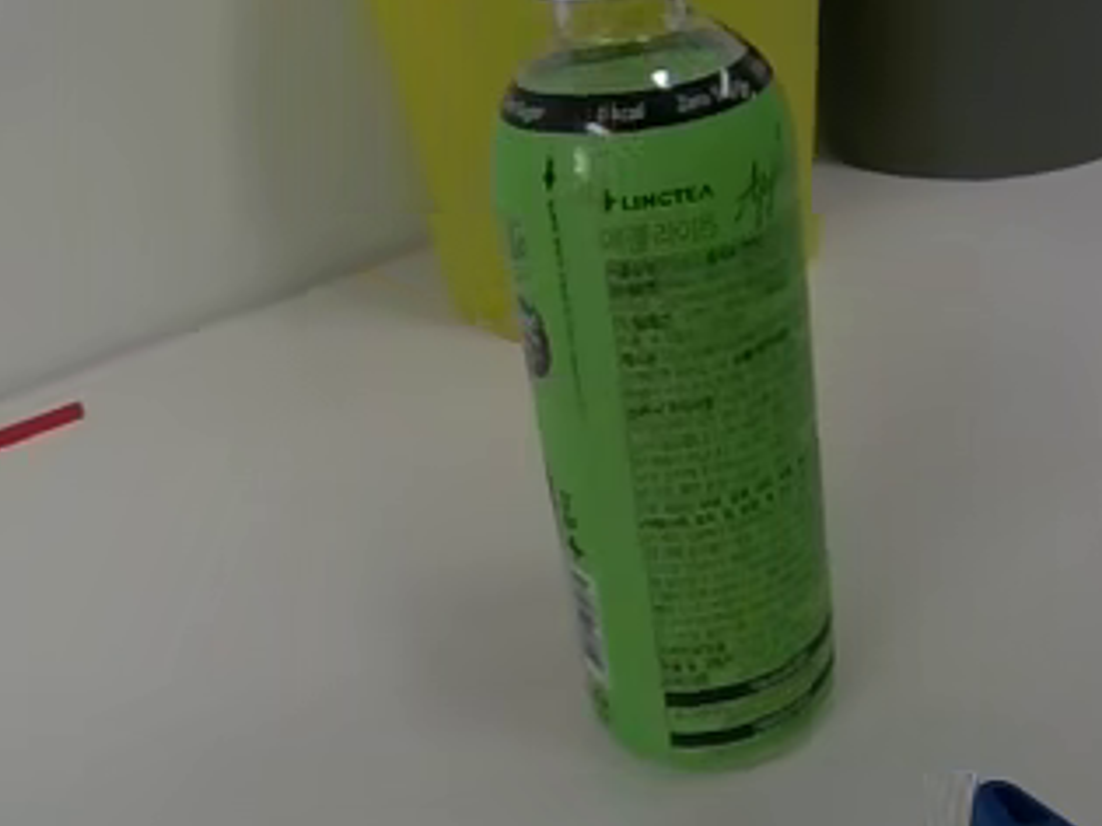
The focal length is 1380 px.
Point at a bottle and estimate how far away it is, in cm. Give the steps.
Pixel: (676, 365)
Edge pixels: (518, 320), (807, 295)
Span in pixels = √((807 − 518)² + (320 − 295)²) = 290 px
Physical span ≈ 6.0 cm
Distance = focal length × physical span / span in pixels = 1380 × 6.0 / 290 = 28.6 cm
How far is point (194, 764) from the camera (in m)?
0.375
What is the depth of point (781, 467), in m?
0.296
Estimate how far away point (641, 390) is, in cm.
28.1
